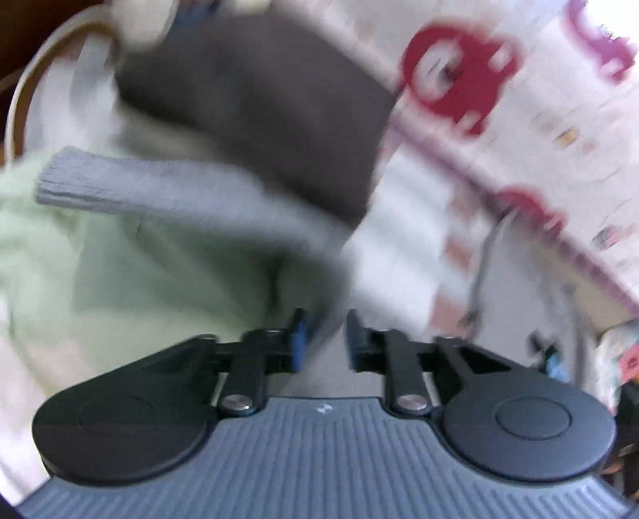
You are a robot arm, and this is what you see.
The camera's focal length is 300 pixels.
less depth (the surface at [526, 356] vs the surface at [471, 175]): the surface at [526, 356]
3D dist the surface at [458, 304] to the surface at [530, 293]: 254 mm
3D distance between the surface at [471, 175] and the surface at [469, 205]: 72 mm
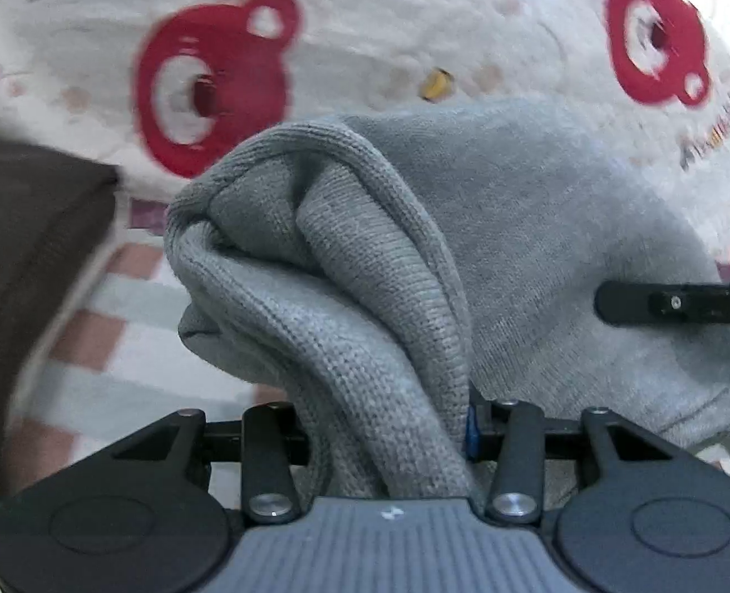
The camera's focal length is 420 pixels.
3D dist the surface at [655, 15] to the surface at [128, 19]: 696 mm
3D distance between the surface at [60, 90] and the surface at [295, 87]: 331 mm
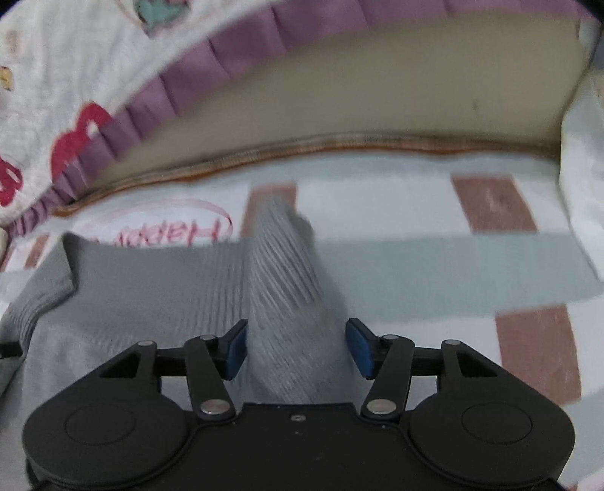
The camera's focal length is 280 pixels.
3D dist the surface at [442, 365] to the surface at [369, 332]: 38 mm
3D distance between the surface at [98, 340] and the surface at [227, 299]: 110 mm
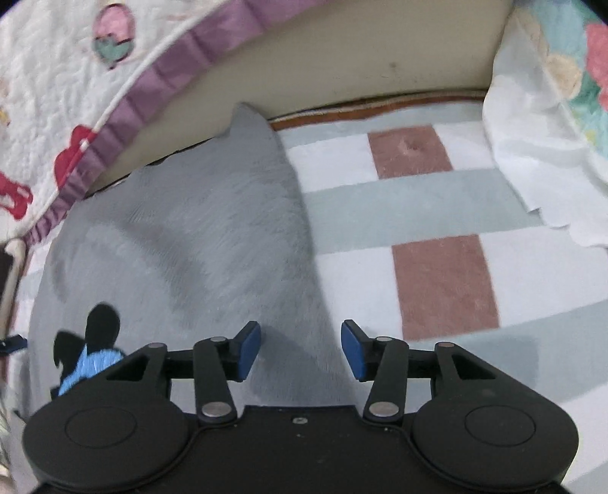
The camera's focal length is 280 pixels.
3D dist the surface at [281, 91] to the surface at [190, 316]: 247 mm
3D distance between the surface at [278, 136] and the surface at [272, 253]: 154 mm
